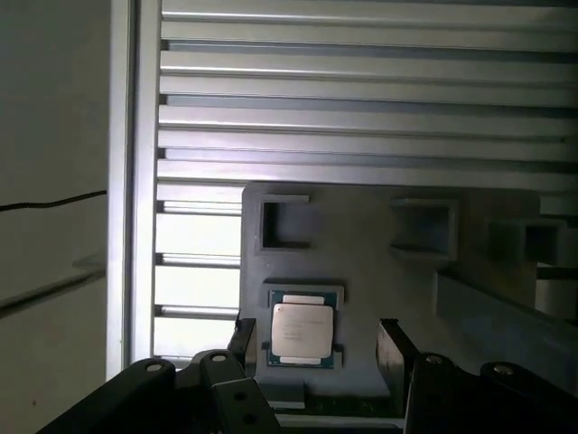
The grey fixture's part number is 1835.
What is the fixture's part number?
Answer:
The grey fixture's part number is 1835.
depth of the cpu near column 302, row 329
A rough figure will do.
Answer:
249 mm
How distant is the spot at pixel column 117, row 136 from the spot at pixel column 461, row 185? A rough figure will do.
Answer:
258 mm
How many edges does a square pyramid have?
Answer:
Eight edges
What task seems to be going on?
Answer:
The gripper seems to be reaching to pick up or place a computer processor in a grey fixture.
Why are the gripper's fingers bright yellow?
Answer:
They aren't yellow; the gripper's fingers are black.
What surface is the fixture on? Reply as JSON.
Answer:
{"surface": "slotted metal table", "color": "silver"}
